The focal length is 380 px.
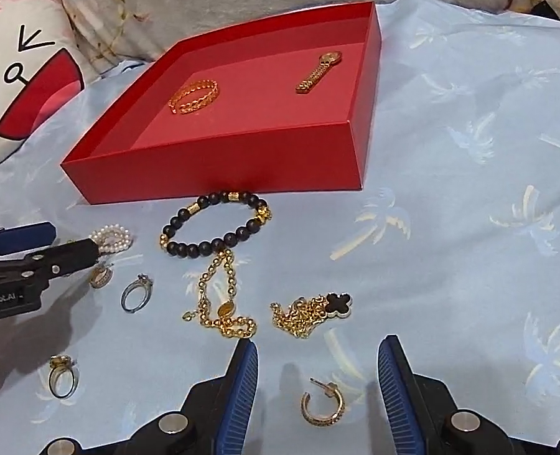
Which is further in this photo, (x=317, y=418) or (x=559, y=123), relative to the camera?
(x=559, y=123)

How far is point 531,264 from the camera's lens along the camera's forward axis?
0.160 metres

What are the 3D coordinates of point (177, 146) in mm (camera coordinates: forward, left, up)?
(239, 66, 52)

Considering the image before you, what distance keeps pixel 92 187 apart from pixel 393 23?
34.9 cm

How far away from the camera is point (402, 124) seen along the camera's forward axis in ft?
0.891

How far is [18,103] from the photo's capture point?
20.49 inches

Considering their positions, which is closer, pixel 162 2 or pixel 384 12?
pixel 384 12

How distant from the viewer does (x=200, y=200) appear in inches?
10.19

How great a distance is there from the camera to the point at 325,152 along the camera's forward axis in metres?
0.217

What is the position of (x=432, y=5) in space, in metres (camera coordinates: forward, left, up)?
(0.383, -0.174, 0.272)

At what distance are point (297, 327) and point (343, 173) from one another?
0.098 metres

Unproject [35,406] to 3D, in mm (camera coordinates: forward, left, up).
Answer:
(174, 146, -99)

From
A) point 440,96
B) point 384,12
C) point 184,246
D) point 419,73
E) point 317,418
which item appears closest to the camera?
point 317,418

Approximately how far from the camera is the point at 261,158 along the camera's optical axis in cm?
23.1

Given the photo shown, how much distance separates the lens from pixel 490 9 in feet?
1.263

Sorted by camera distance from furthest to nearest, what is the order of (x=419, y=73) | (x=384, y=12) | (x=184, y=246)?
(x=384, y=12) > (x=419, y=73) > (x=184, y=246)

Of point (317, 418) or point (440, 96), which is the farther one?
point (440, 96)

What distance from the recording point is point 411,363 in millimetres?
145

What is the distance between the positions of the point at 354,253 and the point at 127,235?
160 millimetres

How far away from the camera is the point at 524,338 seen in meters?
0.136

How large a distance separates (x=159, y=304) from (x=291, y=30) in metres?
0.328

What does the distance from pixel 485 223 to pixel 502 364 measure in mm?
84

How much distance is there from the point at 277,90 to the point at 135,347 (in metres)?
0.264
